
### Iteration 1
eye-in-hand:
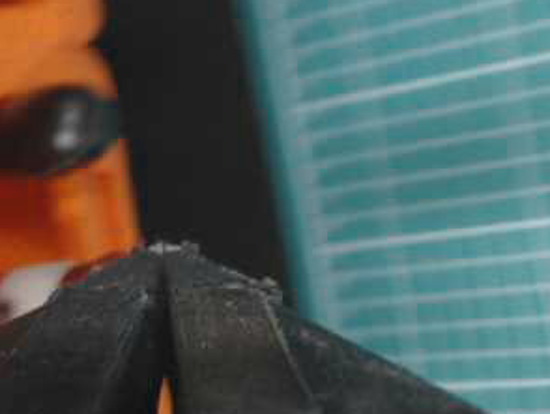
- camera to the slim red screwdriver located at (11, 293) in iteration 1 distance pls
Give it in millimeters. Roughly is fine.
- 261 mm
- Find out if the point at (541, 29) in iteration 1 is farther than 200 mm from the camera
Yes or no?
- Yes

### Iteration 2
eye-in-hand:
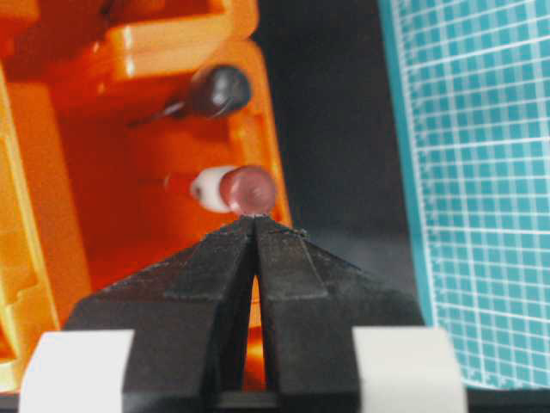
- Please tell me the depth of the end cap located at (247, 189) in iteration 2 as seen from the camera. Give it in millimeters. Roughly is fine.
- 189 mm

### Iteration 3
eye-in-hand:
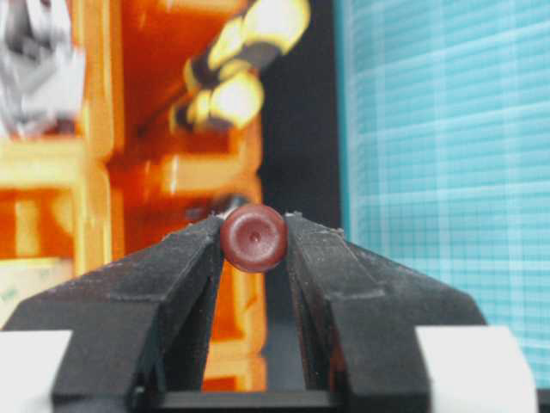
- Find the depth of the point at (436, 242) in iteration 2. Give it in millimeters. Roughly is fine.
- 343 mm
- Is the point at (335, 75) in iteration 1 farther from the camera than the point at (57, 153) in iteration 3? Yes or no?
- Yes
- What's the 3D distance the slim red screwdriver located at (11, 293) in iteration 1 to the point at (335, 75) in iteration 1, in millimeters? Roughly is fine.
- 180 mm
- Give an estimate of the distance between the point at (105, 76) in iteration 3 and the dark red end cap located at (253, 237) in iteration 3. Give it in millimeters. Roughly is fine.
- 159 mm
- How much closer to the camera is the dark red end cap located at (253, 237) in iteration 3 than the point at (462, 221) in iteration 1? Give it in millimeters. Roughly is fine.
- 247 mm
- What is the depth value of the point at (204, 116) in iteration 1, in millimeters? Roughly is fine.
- 438 mm
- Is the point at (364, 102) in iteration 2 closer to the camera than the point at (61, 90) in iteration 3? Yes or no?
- No
